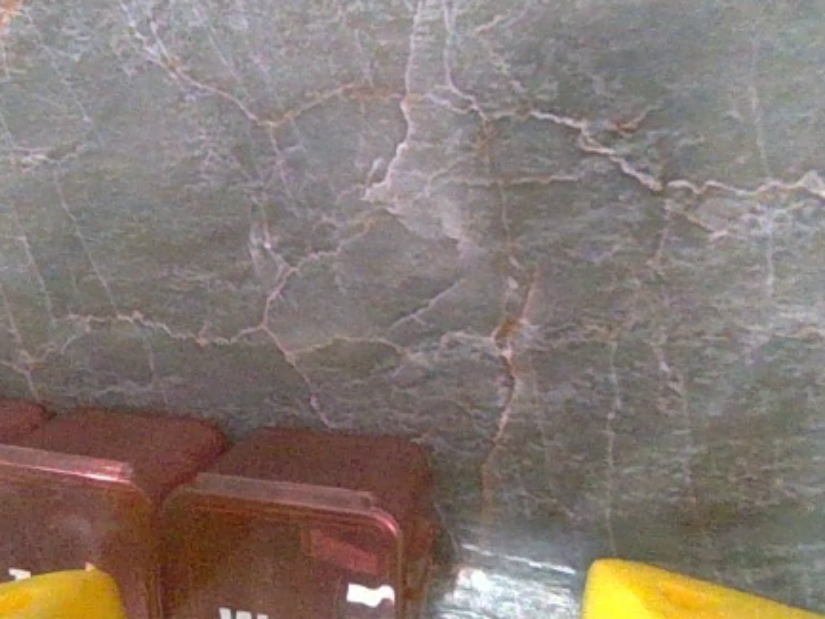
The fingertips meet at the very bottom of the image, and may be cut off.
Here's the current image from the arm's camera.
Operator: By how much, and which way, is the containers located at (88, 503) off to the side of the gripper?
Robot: Left: 1.2 in.
